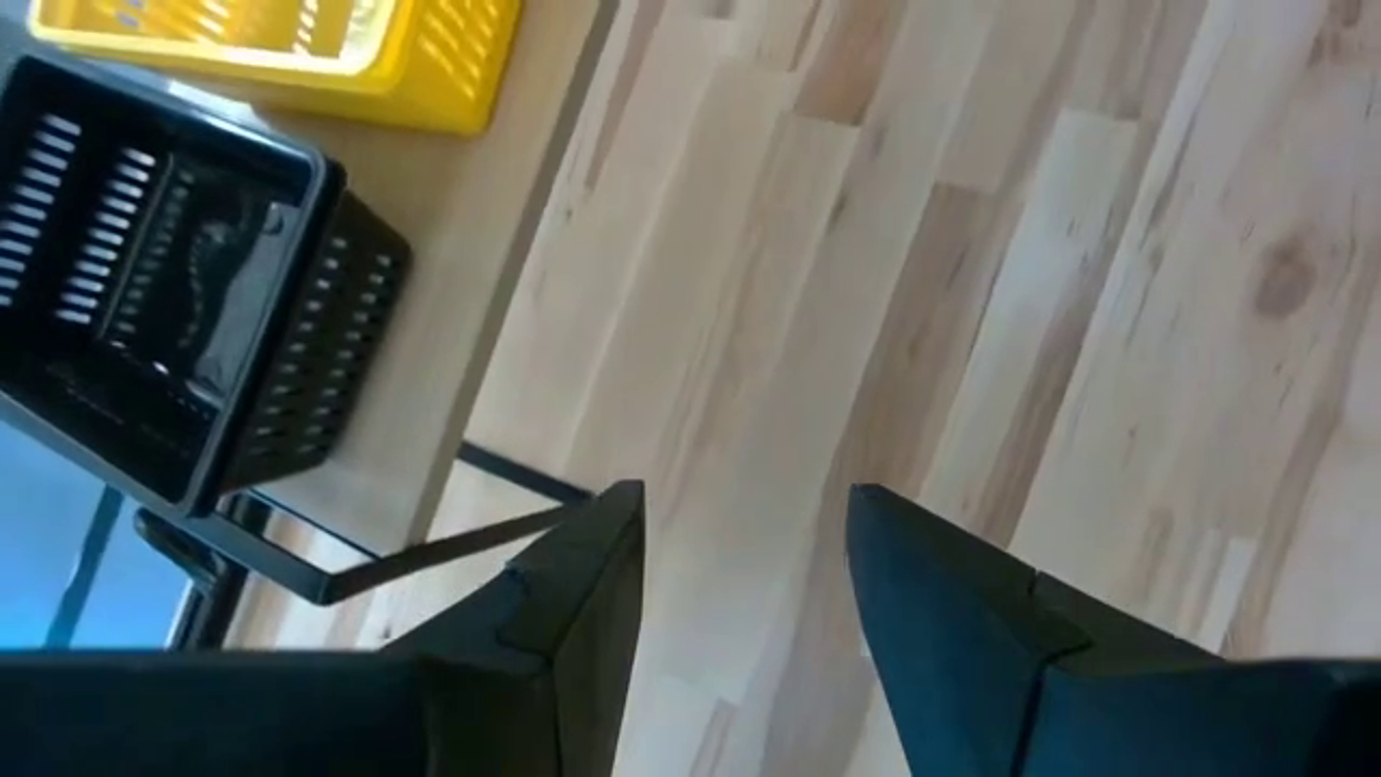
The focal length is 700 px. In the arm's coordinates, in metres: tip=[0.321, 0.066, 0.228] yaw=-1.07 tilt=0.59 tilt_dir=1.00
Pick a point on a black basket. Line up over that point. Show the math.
Black basket: at (203, 268)
Where the gripper would land: (871, 509)
Offset right in the image: about -0.253 m
Offset up in the image: about 0.098 m
Image right, in the arm's axes = (cos(yaw), sin(yaw)) = (cos(-1.07), sin(-1.07)) = (0.480, -0.877)
Image up, in the arm's axes = (-sin(yaw), cos(yaw)) = (0.877, 0.480)
Move = offset right * image right + offset up * image up = -0.253 * (0.480, -0.877) + 0.098 * (0.877, 0.480) = (-0.035, 0.269) m
Goal = tip + move = (0.321, 0.066) + (-0.035, 0.269) = (0.286, 0.335) m
Distance to move = sqrt((-0.035)^2 + 0.269^2) = 0.271 m
Lined up already (within 0.02 m)? 0.271 >= 0.02, so no
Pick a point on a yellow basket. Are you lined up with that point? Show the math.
Yellow basket: at (376, 61)
Where the gripper would land: (871, 509)
Offset right in the image: about -0.114 m
Offset up in the image: about 0.124 m
Image right, in the arm's axes = (cos(yaw), sin(yaw)) = (cos(-1.07), sin(-1.07)) = (0.480, -0.877)
Image up, in the arm's axes = (-sin(yaw), cos(yaw)) = (0.877, 0.480)
Move = offset right * image right + offset up * image up = -0.114 * (0.480, -0.877) + 0.124 * (0.877, 0.480) = (0.054, 0.159) m
Goal = tip + move = (0.321, 0.066) + (0.054, 0.159) = (0.375, 0.225) m
Distance to move = sqrt(0.054^2 + 0.159^2) = 0.168 m
Lined up (within 0.02 m)? 0.168 >= 0.02, so no
